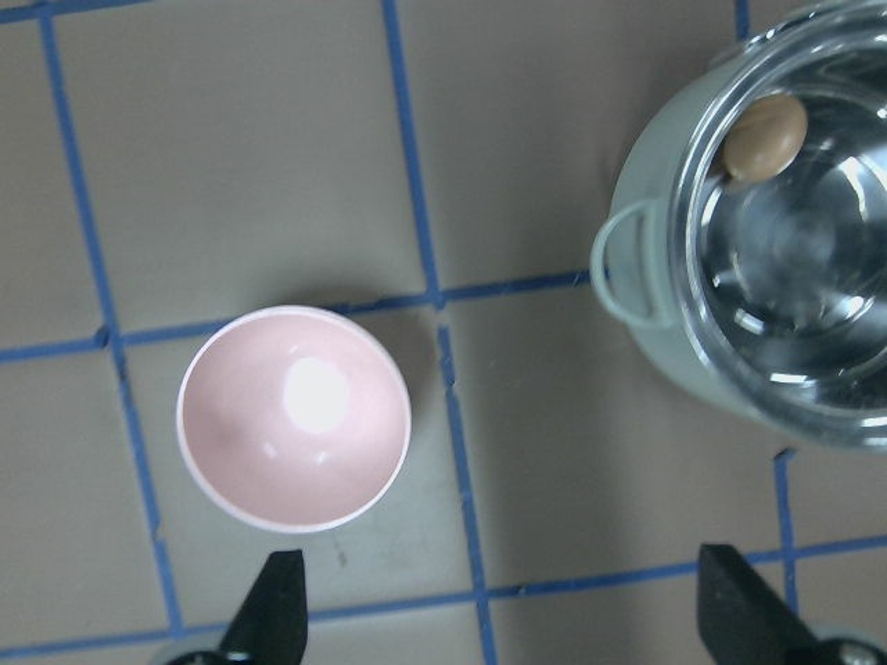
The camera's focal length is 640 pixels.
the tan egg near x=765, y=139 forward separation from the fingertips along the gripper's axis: 25.4 centimeters
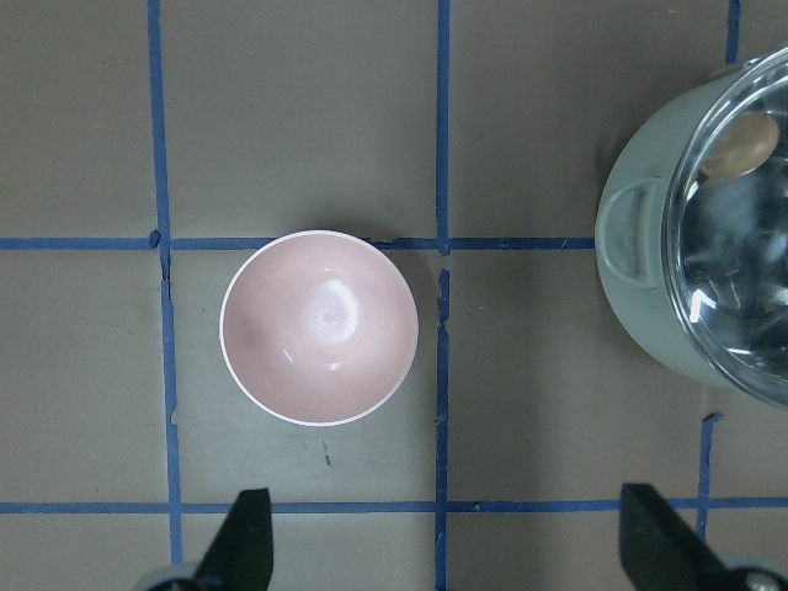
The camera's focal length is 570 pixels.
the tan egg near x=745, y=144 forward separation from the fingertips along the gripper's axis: 26.4 centimeters
